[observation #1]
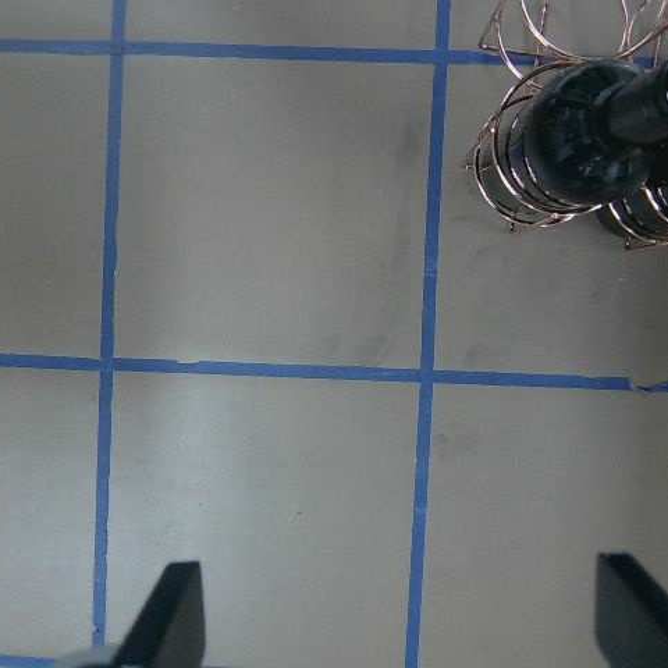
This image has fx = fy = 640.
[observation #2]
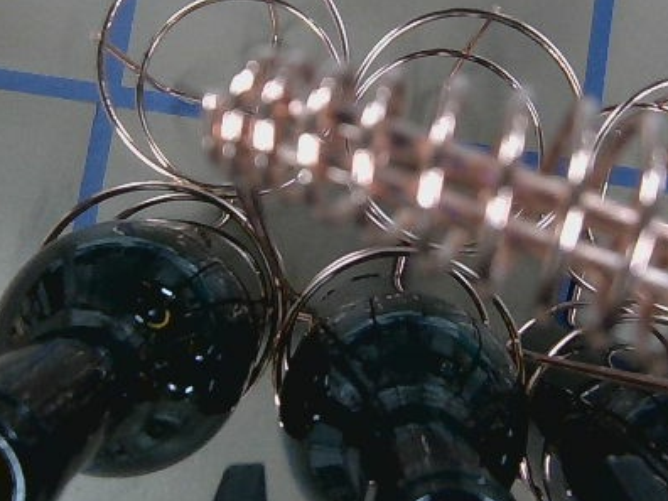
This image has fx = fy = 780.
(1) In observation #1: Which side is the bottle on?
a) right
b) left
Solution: a) right
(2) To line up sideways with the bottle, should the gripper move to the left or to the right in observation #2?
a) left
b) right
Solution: a) left
